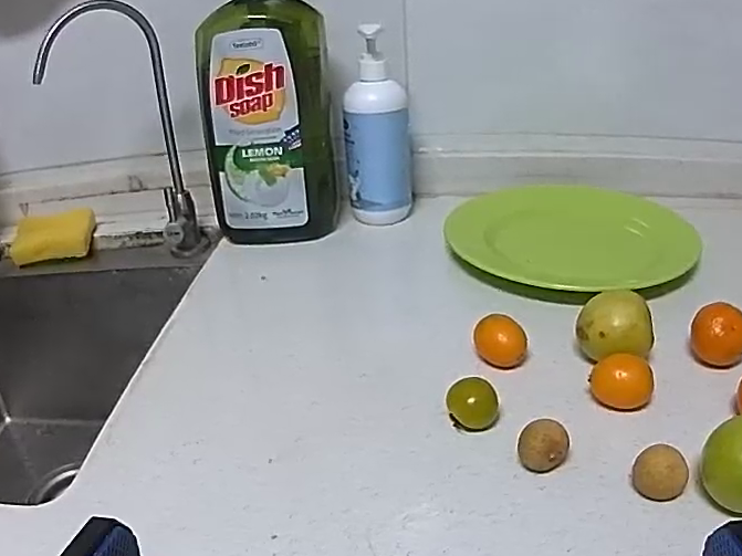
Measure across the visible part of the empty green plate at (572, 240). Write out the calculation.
Physical size ≈ 22.0 cm
Opposite edges: (443, 237), (701, 250)
Size in pixels = √((701 − 443)² + (250 − 237)²) = 258 px
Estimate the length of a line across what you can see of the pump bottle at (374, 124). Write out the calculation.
Physical size ≈ 6.2 cm
Opposite edges: (342, 126), (409, 122)
Size in pixels = √((409 − 342)² + (126 − 122)²) = 67 px
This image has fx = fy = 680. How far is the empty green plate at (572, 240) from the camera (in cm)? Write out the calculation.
Distance from the camera = focal length × physical size / size in pixels = 680 × 22.0 / 258 = 58.0 cm
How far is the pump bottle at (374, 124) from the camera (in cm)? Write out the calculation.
Distance from the camera = focal length × physical size / size in pixels = 680 × 6.2 / 67 = 62.9 cm
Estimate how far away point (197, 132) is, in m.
0.69
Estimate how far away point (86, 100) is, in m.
0.67
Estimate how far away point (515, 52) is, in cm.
64.2
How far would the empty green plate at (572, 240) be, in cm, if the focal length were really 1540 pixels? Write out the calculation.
Distance from the camera = focal length × physical size / size in pixels = 1540 × 22.0 / 258 = 131.3 cm
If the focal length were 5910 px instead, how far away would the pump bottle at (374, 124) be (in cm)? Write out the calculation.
Distance from the camera = focal length × physical size / size in pixels = 5910 × 6.2 / 67 = 546.9 cm
